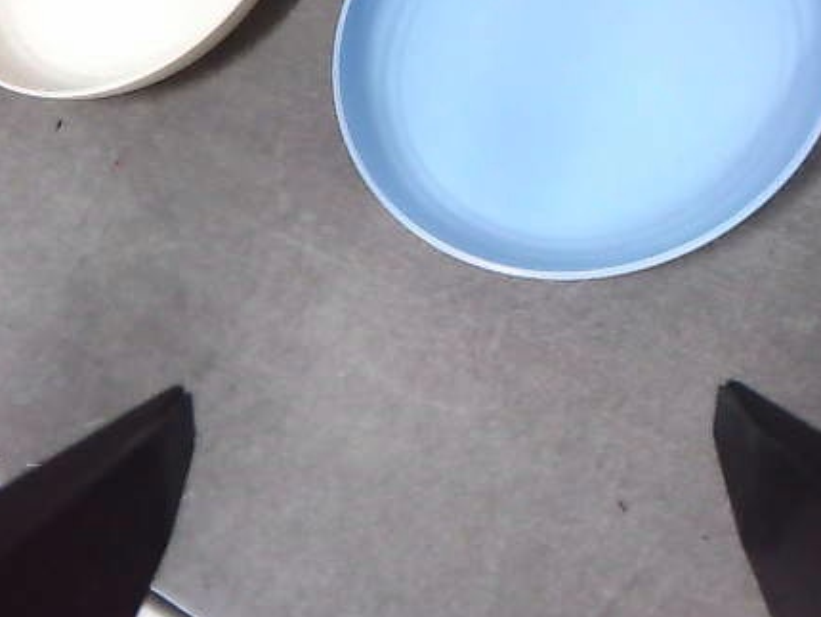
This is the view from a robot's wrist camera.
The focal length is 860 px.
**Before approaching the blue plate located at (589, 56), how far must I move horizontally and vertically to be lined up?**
right by 6 centimetres; up by 0 centimetres

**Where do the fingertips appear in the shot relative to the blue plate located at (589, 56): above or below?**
below

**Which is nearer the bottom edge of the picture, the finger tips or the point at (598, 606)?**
the point at (598, 606)

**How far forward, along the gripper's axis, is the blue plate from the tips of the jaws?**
~25 centimetres

